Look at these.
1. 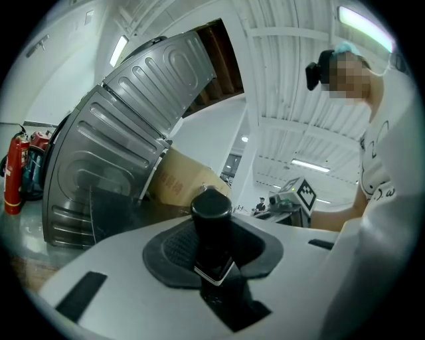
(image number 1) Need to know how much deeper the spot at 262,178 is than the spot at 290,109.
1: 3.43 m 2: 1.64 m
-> 1: 3.43 m
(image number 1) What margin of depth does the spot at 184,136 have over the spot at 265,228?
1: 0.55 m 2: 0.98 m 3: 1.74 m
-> 3: 1.74 m
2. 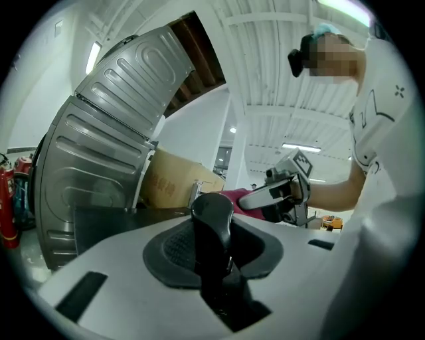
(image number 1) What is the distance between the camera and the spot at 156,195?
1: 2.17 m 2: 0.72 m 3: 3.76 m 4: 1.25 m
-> 2: 0.72 m
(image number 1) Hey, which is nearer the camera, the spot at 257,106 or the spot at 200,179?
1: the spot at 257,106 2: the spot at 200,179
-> 2: the spot at 200,179
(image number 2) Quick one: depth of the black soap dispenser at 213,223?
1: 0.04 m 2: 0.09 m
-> 2: 0.09 m
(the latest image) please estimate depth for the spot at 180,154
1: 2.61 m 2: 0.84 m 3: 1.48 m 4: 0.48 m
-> 3: 1.48 m
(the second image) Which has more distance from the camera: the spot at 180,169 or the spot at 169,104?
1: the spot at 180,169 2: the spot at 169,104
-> 2: the spot at 169,104
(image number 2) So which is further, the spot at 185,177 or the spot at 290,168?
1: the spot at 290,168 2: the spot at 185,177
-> 2: the spot at 185,177
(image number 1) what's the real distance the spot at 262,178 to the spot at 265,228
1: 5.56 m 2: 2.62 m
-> 1: 5.56 m
